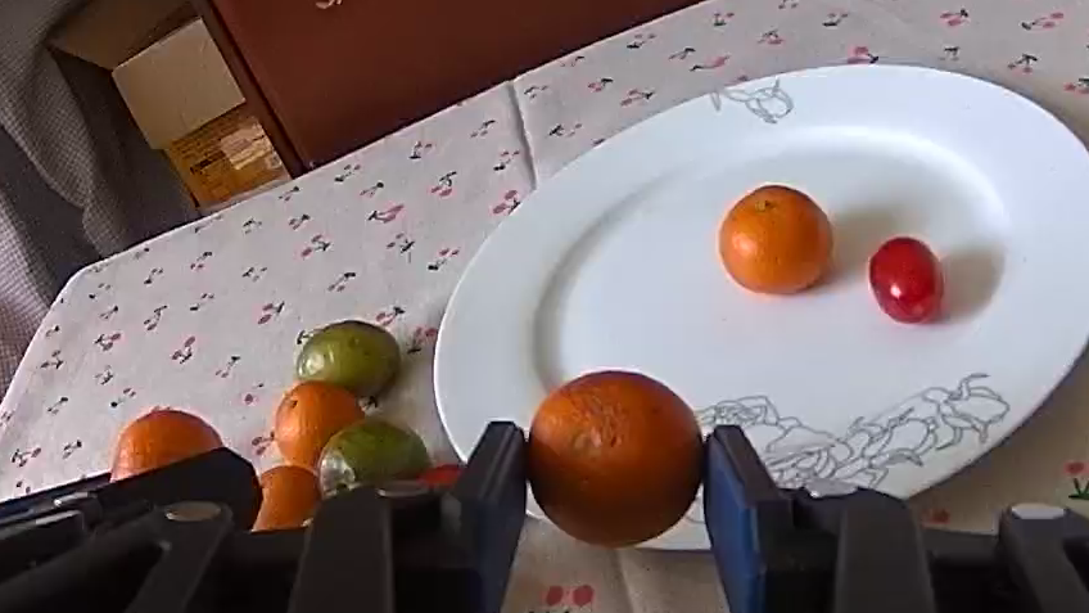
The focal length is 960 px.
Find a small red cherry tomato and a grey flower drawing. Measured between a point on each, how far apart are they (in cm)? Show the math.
Small red cherry tomato: at (904, 279), depth ≈ 23.9 cm
Grey flower drawing: at (875, 442), depth ≈ 21.0 cm
Gap in the image plane ≈ 3.9 cm
Depth gap = 23.9 - 21.0 = 2.9 cm
Total distance = √(gap in the image plane² + depth gap²) = √(3.9² + 2.9²) = 4.9 cm
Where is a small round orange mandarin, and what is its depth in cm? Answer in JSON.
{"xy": [775, 237], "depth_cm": 26.4}
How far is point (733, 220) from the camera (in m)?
0.274
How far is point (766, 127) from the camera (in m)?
0.340
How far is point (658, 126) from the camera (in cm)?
35.9
